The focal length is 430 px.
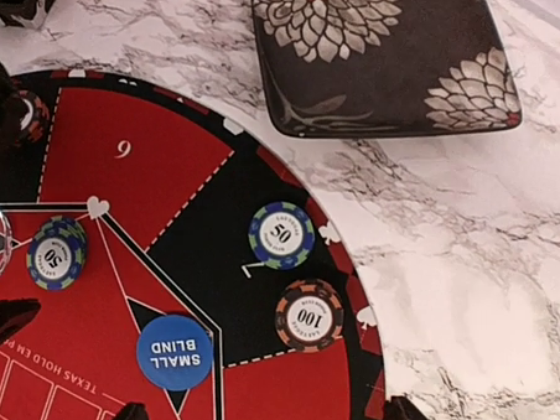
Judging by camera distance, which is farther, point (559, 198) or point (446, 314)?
point (559, 198)

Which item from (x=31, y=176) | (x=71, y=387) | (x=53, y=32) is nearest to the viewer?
(x=71, y=387)

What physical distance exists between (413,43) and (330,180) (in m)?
0.129

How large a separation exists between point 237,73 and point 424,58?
0.466 feet

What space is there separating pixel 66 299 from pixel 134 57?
0.592ft

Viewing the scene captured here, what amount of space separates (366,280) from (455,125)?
0.401 feet

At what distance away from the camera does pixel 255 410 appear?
0.249 meters

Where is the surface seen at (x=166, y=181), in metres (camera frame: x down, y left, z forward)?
(-0.019, 0.074, 0.274)

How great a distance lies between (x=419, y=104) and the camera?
0.290 m

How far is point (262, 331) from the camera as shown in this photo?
259mm

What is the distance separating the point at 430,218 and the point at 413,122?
67 mm

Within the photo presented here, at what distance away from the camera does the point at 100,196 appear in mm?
268

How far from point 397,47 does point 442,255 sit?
0.515ft

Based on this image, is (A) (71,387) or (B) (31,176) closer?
(A) (71,387)

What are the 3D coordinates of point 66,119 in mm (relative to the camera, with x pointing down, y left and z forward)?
(-65, 153, 277)

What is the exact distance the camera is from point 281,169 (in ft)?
0.924

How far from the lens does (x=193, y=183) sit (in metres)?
0.275

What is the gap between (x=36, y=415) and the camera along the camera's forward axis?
23.5 centimetres

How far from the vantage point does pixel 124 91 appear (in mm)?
284

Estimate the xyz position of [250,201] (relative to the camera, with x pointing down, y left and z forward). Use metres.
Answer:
(-0.006, 0.019, 0.275)

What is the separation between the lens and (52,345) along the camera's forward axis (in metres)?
0.246

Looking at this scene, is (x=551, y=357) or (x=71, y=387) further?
(x=551, y=357)

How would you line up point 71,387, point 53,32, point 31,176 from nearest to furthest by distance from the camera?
point 71,387 → point 31,176 → point 53,32
